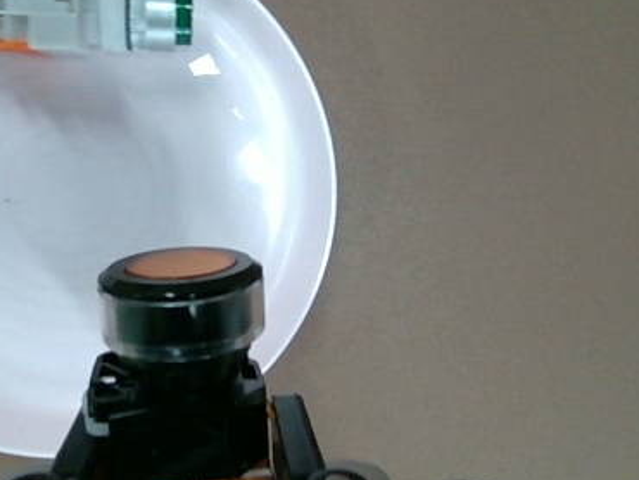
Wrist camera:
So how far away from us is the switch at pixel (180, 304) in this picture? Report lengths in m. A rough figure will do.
about 0.13m

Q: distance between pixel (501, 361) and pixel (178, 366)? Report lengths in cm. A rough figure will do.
about 18cm

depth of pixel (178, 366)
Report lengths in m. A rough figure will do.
about 0.13m

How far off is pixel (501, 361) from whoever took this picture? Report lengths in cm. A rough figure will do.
about 28cm

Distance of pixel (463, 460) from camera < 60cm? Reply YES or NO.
YES

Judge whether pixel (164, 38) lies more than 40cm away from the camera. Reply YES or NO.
NO

